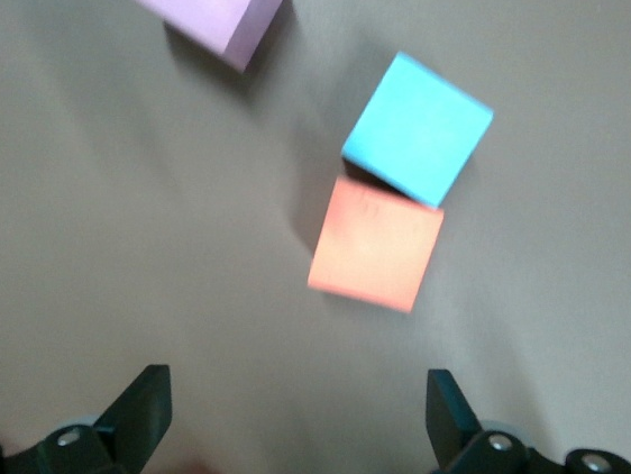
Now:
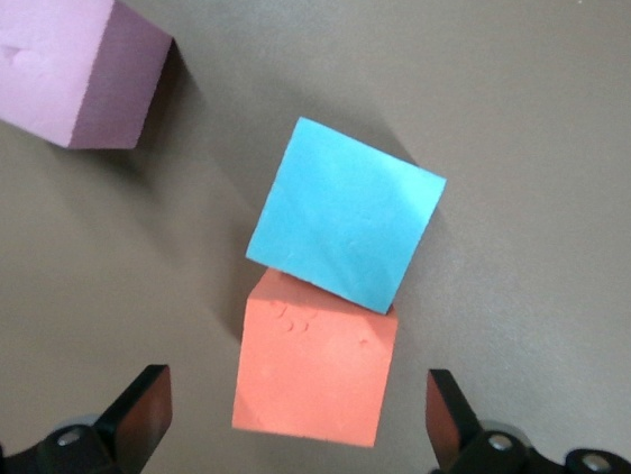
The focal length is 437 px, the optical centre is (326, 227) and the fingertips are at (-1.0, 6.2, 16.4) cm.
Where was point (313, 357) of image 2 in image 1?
[377, 235]
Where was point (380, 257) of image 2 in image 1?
[439, 165]
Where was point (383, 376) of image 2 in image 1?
[426, 257]
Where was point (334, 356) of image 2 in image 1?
[392, 236]
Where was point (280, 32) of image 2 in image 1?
out of view
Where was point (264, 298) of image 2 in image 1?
[349, 185]
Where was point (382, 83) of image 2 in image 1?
[444, 47]
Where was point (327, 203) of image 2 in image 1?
[408, 120]
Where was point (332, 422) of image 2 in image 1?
[384, 288]
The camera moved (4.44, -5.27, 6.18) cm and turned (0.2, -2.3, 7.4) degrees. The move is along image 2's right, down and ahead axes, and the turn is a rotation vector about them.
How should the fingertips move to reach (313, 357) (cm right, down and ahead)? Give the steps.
Match in image 1: (377, 235)
Lens distortion: small
Without the rotation = (377, 235) rotated by (-0.2, 2.3, -7.4) degrees = (396, 229)
Shift in y = 229 - 357 = -128 px
Pixels from centre = 229 - 227 = 2 px
Depth = (focal length * move down - pixels from centre * move ahead) / shift = (437 * (-5.27) - 2 * 6.18) / (-128) = (-2302.99 - 12.36) / (-128) = -2315.35 / (-128) = 18.1 cm
Right of the camera = (x - centre x) * depth / focal length = (313 - 326) * 18.1 / 437 = -0.5 cm
Down from the camera = (y - centre y) * depth / focal length = (357 - 227) * 18.1 / 437 = 5.4 cm
Offset = (right, down, depth) - fingertips = (-0.5, 5.4, 18.1) - (-1.0, 6.2, 16.4) = (0.5, -0.8, 1.7) cm
Between the fingers? no
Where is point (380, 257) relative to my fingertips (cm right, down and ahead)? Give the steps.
Match in image 1: (439, 165)
Lens distortion: small
Without the rotation = (439, 165) rotated by (-0.2, 2.3, -7.4) degrees = (449, 151)
Shift in y = 151 - 257 = -106 px
Pixels from centre = 151 - 227 = -76 px
Depth = (focal length * move down - pixels from centre * move ahead) / shift = (437 * (-5.27) - (-76) * 6.18) / (-106) = (-2302.99 - (-469.68)) / (-106) = -1833.31 / (-106) = 17.3 cm
Right of the camera = (x - centre x) * depth / focal length = (380 - 326) * 17.3 / 437 = 2.1 cm
Down from the camera = (y - centre y) * depth / focal length = (257 - 227) * 17.3 / 437 = 1.2 cm
Offset = (right, down, depth) - fingertips = (2.1, 1.2, 17.3) - (-1.0, 6.2, 16.4) = (3.1, -5.0, 0.9) cm
Between the fingers? no
